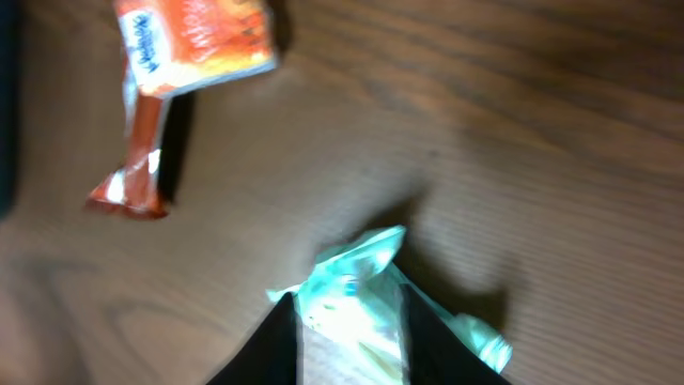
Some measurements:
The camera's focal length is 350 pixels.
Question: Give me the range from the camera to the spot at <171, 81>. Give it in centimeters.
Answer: 18 cm

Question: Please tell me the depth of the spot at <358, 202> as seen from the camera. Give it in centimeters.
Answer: 20 cm

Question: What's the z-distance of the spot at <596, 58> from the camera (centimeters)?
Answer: 16 cm

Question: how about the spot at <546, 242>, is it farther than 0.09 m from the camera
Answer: yes

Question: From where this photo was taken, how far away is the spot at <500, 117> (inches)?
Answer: 7 in

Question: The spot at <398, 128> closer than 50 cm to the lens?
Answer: yes

